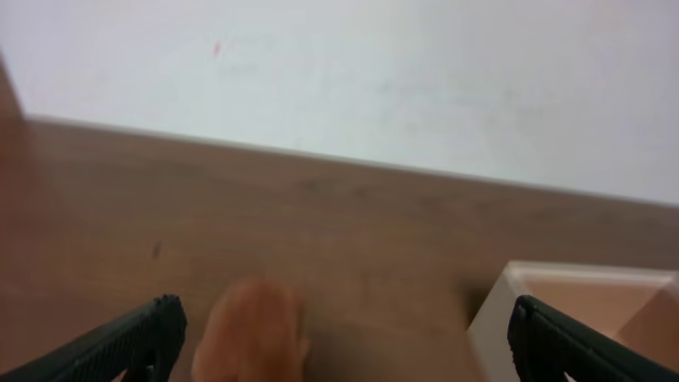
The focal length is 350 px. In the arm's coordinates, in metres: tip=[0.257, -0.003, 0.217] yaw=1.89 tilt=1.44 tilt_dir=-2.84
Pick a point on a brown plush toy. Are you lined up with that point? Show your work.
Brown plush toy: at (253, 346)
Spot straight below the gripper: below the image
Error right in the image ≈ -0.040 m
Error up in the image ≈ 0.086 m
Image right, in the arm's axes = (cos(yaw), sin(yaw)) = (cos(1.89), sin(1.89)) = (-0.314, 0.949)
Image up, in the arm's axes = (-sin(yaw), cos(yaw)) = (-0.949, -0.314)
Move = error right × image right + error up × image up = -0.040 × (-0.314, 0.949) + 0.086 × (-0.949, -0.314) = (-0.069, -0.065) m
Goal = tip + move = (0.257, -0.003) + (-0.069, -0.065) = (0.188, -0.068) m
Distance to move = √((-0.069)² + (-0.065)²) = 0.095 m
Lined up (within 0.02 m)? 0.095 ≥ 0.02, so no
